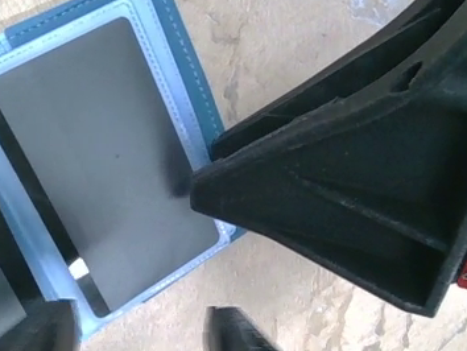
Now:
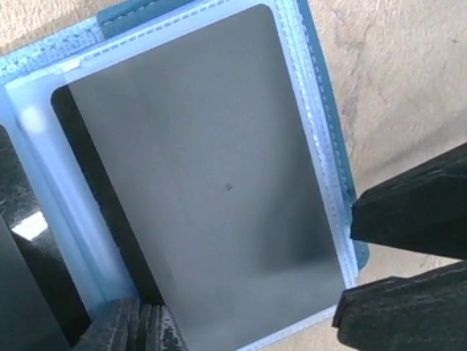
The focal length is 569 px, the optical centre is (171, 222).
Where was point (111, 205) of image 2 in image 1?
[22, 170]
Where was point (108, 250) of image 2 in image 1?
[22, 206]
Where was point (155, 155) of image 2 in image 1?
[55, 130]
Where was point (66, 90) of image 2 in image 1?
out of view
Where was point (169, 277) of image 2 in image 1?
[75, 229]
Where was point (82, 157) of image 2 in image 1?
out of view
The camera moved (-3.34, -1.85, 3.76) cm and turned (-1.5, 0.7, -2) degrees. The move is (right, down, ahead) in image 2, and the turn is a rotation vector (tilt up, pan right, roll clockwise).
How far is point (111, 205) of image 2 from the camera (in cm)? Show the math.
In image 1: (22, 170)
Lens distortion: small
With the camera's turn undone = (22, 170) rotated by (1.5, -0.7, 2) degrees = (16, 149)
Shift in x = 16 − 111 = -95 px
Pixels from centre = 16 − 171 = -155 px
Depth = (focal length × move right − pixels from centre × move ahead) / shift = (569 × (-3.34) − (-155) × 3.76) / (-95) = (-1900.46 − (-582.8)) / (-95) = -1317.66 / (-95) = 13.9 cm
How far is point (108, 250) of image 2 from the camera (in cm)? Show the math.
In image 1: (22, 206)
Lens distortion: small
With the camera's turn undone = (22, 206) rotated by (1.5, -0.7, 2) degrees = (15, 186)
Shift in x = 15 − 108 = -93 px
Pixels from centre = 15 − 171 = -156 px
Depth = (focal length × move right − pixels from centre × move ahead) / shift = (569 × (-3.34) − (-156) × 3.76) / (-93) = (-1900.46 − (-586.56)) / (-93) = -1313.9 / (-93) = 14.1 cm
